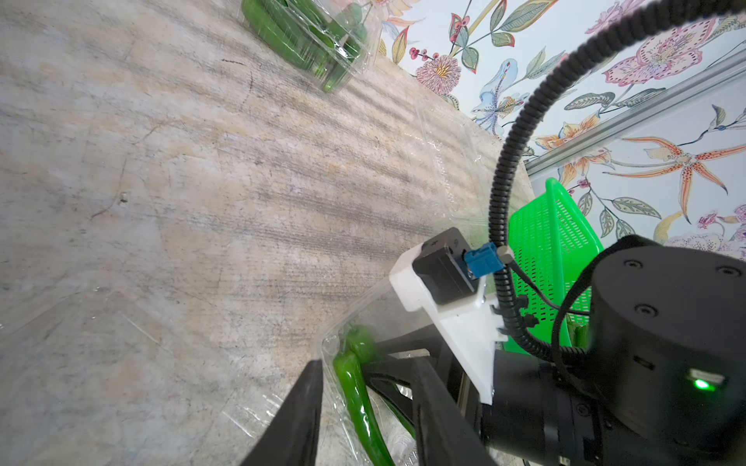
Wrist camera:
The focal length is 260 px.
how far to the container seen at (325, 34) from gripper tips in each direction
Left by 4.7 cm, up by 13.4 cm, forward by 27.2 cm

left or right for the big green perforated basket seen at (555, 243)
Right

Robot self-check: advance 50 cm in gripper direction; still short of the big green perforated basket?
No

